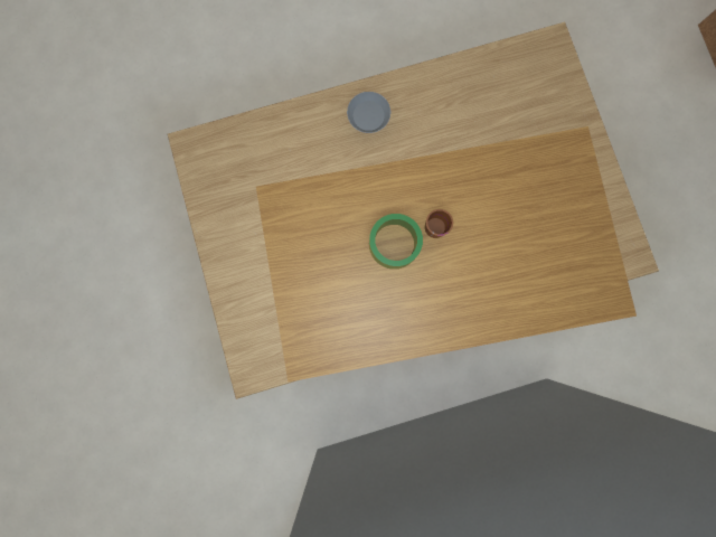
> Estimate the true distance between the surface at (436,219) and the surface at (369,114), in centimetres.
24.6
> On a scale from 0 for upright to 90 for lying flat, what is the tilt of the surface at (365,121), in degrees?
89
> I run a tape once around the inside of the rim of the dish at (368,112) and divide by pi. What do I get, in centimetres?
8.2
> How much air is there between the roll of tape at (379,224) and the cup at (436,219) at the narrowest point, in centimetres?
1.3
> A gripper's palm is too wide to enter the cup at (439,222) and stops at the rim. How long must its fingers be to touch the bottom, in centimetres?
4.3
